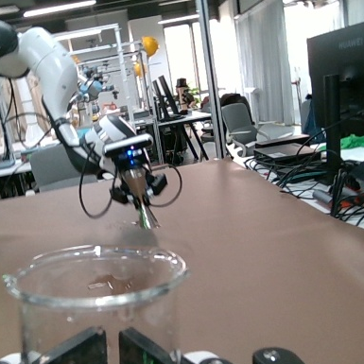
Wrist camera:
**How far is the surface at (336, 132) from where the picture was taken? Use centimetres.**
117 cm

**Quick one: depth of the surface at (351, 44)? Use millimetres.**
1118 mm

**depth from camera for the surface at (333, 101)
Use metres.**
1.16 m

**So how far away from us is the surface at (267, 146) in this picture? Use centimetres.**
167 cm

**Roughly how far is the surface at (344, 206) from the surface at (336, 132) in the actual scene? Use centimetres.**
28 cm

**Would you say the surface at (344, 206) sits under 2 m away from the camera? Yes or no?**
Yes

